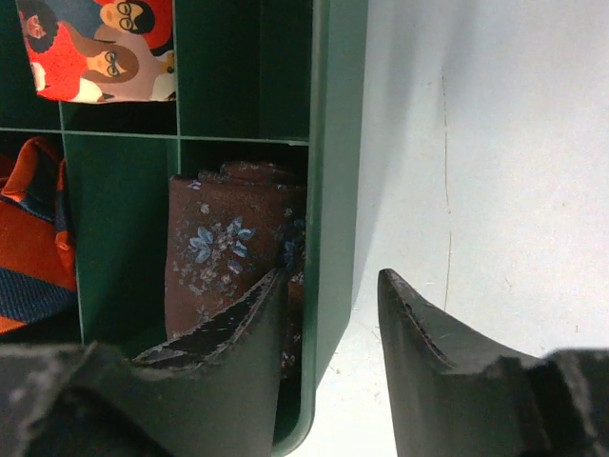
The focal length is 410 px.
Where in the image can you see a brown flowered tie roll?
[225,248]

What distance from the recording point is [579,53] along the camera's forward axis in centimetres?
15.9

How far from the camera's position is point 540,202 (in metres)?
0.175

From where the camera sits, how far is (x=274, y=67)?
8.11 inches

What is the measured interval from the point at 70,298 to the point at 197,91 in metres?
0.116

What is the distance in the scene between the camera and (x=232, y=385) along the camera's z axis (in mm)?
78

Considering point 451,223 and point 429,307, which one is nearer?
point 429,307

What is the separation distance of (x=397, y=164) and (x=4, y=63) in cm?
20.2

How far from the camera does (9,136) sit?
0.690 feet

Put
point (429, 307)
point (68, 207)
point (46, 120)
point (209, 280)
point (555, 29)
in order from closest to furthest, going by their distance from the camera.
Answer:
point (429, 307) < point (209, 280) < point (555, 29) < point (68, 207) < point (46, 120)

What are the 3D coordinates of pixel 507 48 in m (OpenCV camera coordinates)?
(0.087, -0.077, 0.169)

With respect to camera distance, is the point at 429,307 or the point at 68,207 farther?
the point at 68,207

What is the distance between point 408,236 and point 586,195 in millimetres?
80

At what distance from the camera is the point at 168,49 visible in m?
0.151

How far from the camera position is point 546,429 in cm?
3.8

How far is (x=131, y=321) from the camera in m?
0.227

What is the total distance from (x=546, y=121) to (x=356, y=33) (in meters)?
0.090

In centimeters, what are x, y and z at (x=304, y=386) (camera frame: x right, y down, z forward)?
(0.0, 5.4, 14.0)
